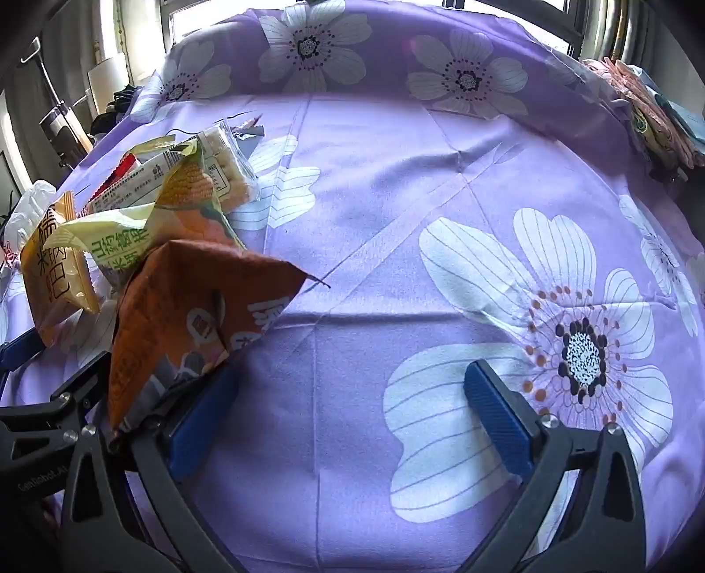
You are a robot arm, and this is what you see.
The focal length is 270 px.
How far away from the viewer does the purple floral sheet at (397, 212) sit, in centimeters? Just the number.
16.6
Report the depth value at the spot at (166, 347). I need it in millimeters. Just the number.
67
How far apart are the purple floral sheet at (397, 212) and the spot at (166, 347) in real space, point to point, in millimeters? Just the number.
146
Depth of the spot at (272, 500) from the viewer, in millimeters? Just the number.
71
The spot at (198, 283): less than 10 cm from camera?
yes
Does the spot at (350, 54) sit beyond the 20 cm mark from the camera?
yes
